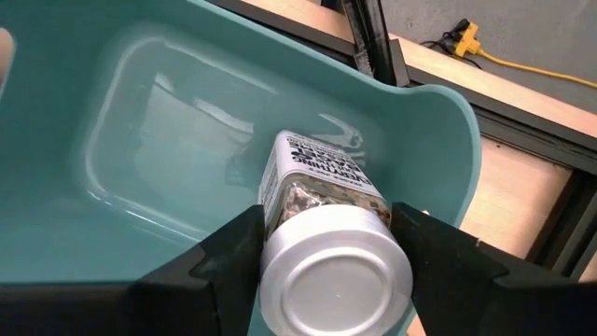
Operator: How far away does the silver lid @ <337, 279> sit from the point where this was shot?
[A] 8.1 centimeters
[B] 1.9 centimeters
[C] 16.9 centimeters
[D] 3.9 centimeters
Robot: A
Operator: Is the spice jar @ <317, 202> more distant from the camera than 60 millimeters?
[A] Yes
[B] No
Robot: A
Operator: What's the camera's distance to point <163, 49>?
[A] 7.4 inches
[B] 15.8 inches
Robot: A
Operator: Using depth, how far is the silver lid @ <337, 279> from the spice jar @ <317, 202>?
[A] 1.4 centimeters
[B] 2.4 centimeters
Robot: B
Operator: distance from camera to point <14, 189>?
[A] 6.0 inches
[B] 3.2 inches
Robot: A
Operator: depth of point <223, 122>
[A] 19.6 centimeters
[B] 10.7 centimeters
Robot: A
